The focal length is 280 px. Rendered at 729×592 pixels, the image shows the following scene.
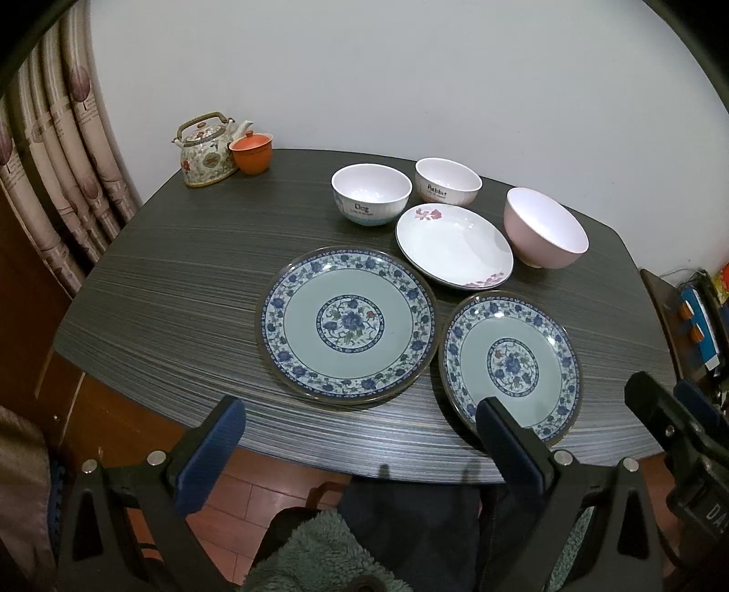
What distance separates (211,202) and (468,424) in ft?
1.74

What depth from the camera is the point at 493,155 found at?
495 mm

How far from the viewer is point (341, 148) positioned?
1.827 ft

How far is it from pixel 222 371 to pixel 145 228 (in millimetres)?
369

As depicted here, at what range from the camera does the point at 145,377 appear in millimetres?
257

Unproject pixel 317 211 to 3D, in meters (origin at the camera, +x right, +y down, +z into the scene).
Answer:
(-0.067, -0.162, 0.428)

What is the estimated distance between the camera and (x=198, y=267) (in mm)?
354

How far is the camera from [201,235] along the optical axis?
39.2 cm

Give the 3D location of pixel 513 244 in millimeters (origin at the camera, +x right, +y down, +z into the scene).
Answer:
(230, -102, 369)

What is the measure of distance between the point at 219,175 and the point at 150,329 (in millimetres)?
355

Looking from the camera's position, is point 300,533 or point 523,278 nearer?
point 300,533

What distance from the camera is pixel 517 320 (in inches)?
12.44

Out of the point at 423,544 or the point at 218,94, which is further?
the point at 218,94

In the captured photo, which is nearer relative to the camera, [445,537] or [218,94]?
[445,537]

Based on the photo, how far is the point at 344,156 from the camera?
0.55 m

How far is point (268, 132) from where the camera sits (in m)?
0.54

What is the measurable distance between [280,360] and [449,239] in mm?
293

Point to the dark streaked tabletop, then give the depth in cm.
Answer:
(182, 283), 33.7 cm
